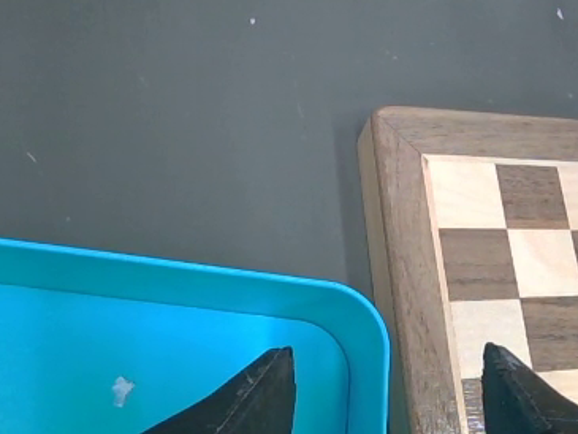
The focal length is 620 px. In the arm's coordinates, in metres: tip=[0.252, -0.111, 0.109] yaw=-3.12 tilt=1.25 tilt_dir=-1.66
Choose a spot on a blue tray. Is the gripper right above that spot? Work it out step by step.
Blue tray: at (10, 349)
Going straight down, the gripper lands at: (312, 417)
Gap right in the picture ≈ -0.106 m
Gap up in the picture ≈ 0.018 m
Picture right, in the arm's axes = (cos(yaw), sin(yaw)) = (cos(-3.12), sin(-3.12)) = (-1.000, -0.022)
Picture up, in the arm's axes = (-sin(yaw), cos(yaw)) = (0.022, -1.000)
Move = gap right × picture right + gap up × picture up = -0.106 × (-1.000, -0.022) + 0.018 × (0.022, -1.000) = (0.106, -0.016) m
New position = tip + move = (0.252, -0.111) + (0.106, -0.016) = (0.358, -0.127) m
Distance to move = √(0.106² + (-0.016)²) = 0.107 m
Lined up (within 0.02 m)? 0.107 ≥ 0.02, so no
